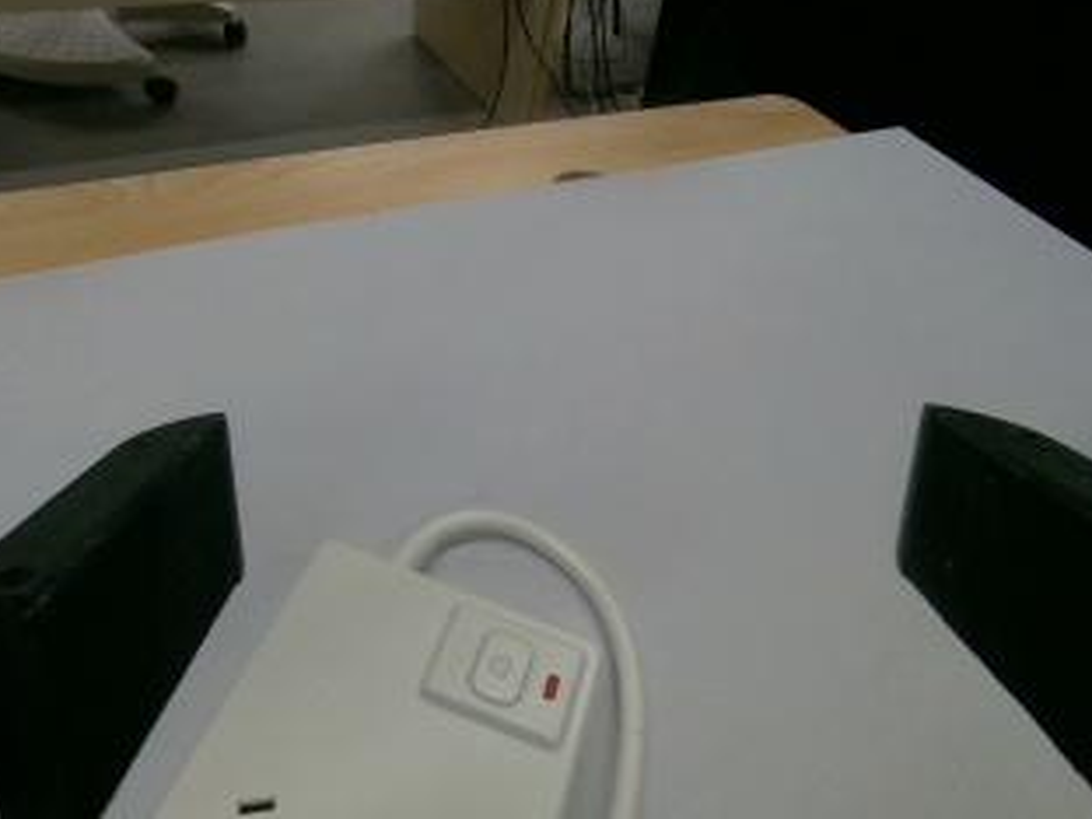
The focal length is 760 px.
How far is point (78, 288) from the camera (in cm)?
31.1
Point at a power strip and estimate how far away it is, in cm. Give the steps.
Location: (404, 715)
Edges: (243, 680), (593, 680)
Span in pixels = 593 - 243 = 350 px
Real span ≈ 8.9 cm
Depth = focal length · real span / span in pixels = 760 · 8.9 / 350 = 19.3 cm
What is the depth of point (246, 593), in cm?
23.0
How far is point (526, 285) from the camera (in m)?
0.350
